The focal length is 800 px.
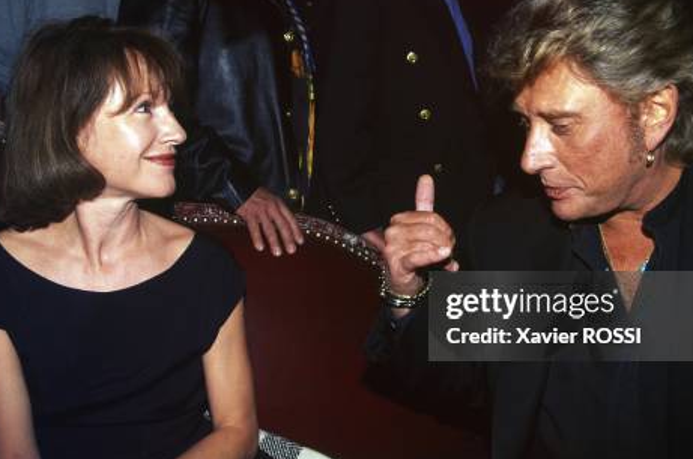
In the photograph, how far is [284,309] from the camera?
202 cm

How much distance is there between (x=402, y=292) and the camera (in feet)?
6.01

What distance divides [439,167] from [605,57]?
923mm

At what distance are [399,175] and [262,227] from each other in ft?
1.91

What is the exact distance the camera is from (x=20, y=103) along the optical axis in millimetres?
1803

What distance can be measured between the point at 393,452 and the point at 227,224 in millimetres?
748

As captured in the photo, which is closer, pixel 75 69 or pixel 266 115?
pixel 75 69

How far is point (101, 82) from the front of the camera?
69.5 inches

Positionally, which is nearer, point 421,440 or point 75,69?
point 75,69

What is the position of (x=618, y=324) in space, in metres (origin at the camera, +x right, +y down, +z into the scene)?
(0.61, 0.21, 1.81)

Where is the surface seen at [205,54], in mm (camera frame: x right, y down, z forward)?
(-421, -519, 2377)

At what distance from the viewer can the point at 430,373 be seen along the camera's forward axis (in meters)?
1.92

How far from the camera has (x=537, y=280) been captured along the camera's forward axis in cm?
196

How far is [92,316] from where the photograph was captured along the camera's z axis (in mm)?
1792

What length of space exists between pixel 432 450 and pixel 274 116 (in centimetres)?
109

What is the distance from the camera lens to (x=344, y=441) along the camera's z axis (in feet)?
6.80

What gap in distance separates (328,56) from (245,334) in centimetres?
92

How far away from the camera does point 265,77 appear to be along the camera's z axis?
244 centimetres

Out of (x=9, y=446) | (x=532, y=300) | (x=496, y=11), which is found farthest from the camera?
(x=496, y=11)

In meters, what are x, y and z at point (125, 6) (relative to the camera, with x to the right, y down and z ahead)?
(-0.62, -0.63, 2.25)

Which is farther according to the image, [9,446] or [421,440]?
[421,440]

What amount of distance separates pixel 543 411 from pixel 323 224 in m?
0.72

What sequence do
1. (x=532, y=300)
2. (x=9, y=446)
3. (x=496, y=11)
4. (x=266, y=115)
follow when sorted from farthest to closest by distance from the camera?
(x=496, y=11)
(x=266, y=115)
(x=532, y=300)
(x=9, y=446)
